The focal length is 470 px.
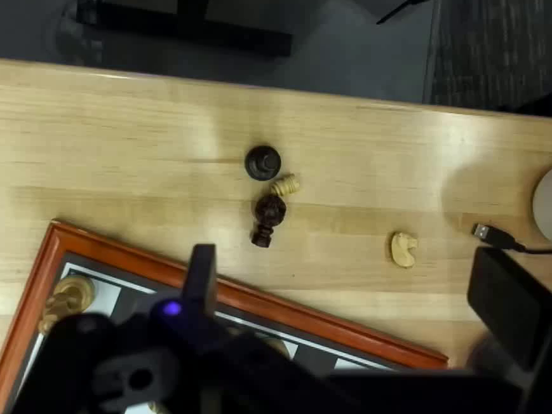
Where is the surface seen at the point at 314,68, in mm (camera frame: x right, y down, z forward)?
(99, -366, 1236)

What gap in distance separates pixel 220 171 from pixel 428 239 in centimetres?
20.6

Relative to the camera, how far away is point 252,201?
1.336 feet

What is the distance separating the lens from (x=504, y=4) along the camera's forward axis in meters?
1.36

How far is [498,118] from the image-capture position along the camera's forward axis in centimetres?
45.4

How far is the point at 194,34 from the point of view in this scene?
3.770ft

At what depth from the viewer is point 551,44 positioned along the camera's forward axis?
139.4 centimetres

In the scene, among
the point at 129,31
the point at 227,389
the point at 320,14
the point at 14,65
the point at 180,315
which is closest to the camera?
the point at 227,389

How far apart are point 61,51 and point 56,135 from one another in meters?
0.85

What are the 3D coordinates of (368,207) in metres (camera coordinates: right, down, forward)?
(0.085, 0.000, 0.431)

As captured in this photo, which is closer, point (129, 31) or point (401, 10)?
point (129, 31)

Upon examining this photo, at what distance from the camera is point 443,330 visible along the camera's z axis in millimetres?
458

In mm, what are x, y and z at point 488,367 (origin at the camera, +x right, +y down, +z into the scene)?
(206, 157, 460)

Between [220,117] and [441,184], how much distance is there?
215 millimetres

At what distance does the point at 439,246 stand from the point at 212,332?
0.39 metres

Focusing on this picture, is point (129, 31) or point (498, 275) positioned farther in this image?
point (129, 31)

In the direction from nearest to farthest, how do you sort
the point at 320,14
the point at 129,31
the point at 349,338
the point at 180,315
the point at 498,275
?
1. the point at 180,315
2. the point at 498,275
3. the point at 349,338
4. the point at 129,31
5. the point at 320,14

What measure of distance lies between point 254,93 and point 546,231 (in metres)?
0.31

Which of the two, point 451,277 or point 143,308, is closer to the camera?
point 143,308

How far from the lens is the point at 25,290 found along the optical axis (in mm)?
362

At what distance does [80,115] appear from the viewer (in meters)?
0.37

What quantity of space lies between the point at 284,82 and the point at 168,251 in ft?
2.98

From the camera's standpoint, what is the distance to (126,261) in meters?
0.37
